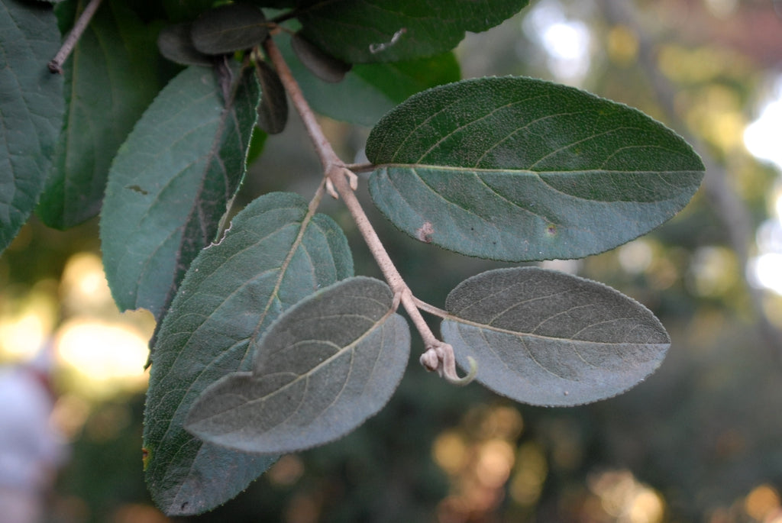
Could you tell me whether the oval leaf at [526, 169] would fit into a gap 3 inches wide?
Yes
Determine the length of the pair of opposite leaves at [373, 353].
Looks like 3.5 inches.
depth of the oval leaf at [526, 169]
The oval leaf at [526, 169] sits about 6.6 inches away.
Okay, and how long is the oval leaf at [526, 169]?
I'd put the oval leaf at [526, 169] at 2.6 inches.
